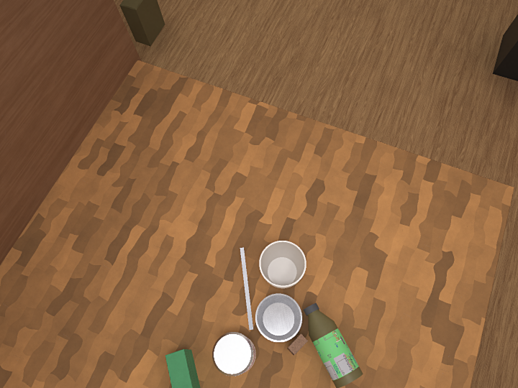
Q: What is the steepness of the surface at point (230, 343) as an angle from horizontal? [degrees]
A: 0
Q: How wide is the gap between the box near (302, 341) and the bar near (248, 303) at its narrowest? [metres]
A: 0.078
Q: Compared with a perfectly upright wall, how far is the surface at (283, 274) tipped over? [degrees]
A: 90
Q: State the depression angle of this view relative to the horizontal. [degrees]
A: 68
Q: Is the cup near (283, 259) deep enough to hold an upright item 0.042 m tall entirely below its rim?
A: Yes.
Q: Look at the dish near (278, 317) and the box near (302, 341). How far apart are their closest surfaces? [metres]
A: 0.006
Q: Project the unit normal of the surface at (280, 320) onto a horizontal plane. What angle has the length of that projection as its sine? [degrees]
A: 0
